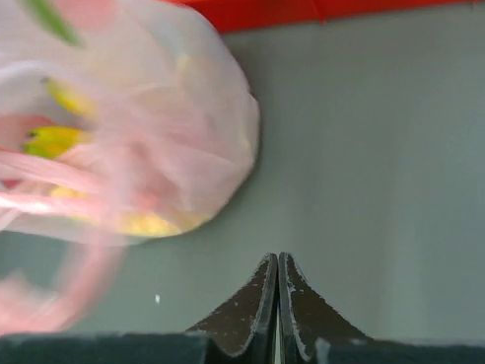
Under 80 mm from my fingertips to the bag at (168,120)? -> no
